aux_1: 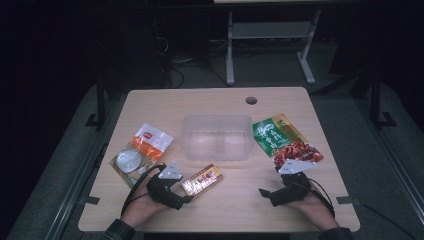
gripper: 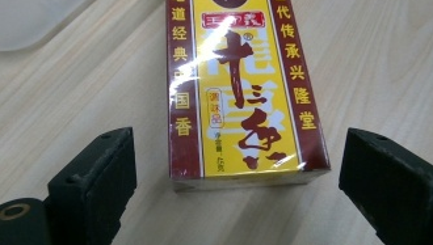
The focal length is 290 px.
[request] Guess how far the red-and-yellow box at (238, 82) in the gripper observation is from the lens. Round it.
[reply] about 0.11 metres
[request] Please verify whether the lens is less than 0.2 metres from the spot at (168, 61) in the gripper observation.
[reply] yes
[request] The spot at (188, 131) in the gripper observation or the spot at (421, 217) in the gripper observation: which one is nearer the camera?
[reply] the spot at (421, 217) in the gripper observation
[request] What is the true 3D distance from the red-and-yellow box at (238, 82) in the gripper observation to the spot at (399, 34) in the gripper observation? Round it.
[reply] about 0.11 metres
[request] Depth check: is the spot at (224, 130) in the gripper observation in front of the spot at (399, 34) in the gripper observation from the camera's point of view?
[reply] yes
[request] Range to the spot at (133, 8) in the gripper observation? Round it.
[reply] about 0.16 metres
